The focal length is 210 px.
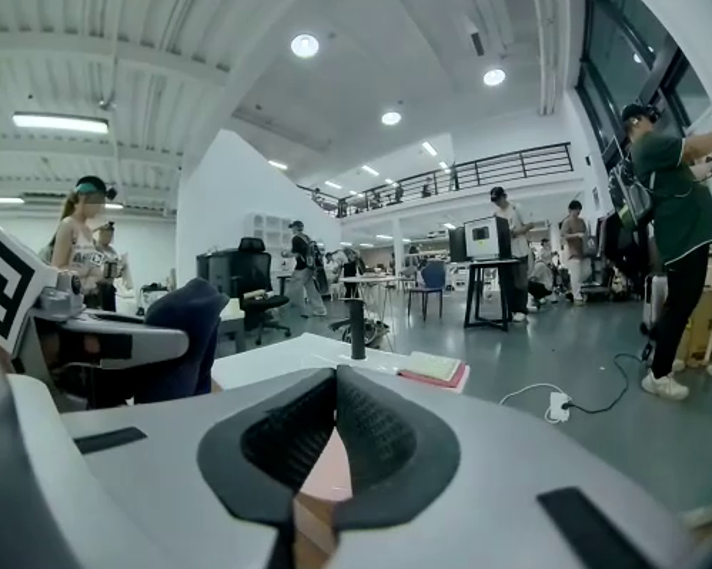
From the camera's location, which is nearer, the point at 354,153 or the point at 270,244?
the point at 270,244

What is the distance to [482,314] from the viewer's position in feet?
8.344

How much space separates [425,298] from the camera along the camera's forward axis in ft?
9.658

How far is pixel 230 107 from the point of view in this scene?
4.760 feet

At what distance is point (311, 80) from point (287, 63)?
632 millimetres

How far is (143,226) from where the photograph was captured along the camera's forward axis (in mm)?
3109

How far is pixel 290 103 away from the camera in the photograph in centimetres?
385.4

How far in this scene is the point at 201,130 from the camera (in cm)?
168.2

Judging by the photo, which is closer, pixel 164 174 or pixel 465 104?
pixel 164 174

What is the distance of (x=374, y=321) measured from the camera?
226.3cm

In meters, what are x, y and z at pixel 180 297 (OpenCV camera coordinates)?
(-0.163, 0.016, 0.167)

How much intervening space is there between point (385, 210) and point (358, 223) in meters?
0.802

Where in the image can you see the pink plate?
(328,471)

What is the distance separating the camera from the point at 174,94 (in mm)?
1249

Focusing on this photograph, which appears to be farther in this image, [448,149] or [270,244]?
[448,149]

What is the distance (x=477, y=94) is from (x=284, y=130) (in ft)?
16.002

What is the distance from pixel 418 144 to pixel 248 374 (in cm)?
650.1

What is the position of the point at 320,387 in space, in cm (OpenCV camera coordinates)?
(-1.6, 4.7, 9.5)
